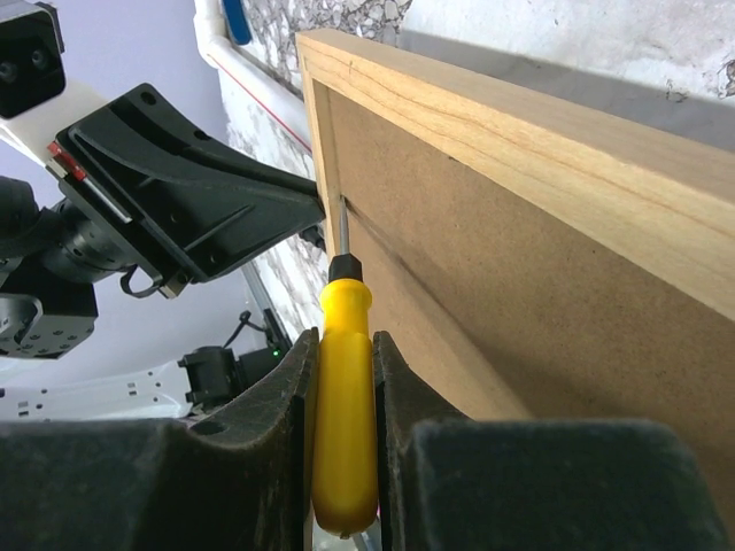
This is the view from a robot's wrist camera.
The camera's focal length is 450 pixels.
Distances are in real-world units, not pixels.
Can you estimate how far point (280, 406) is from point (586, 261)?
Approx. 6.7cm
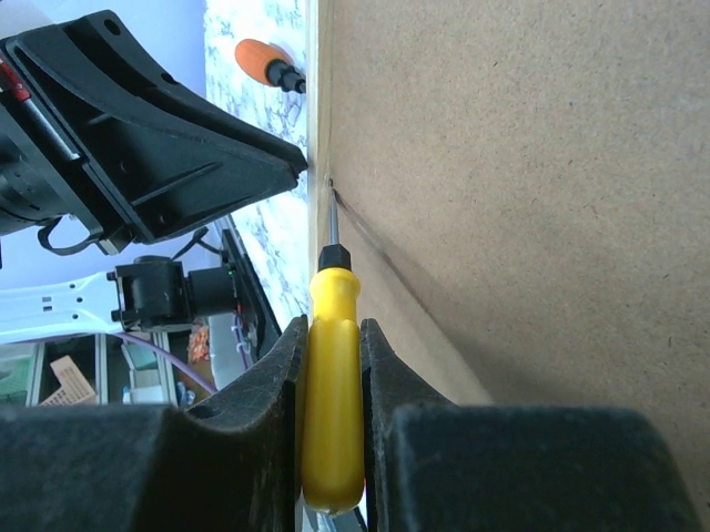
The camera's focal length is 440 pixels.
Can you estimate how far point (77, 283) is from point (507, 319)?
Approx. 49.7cm
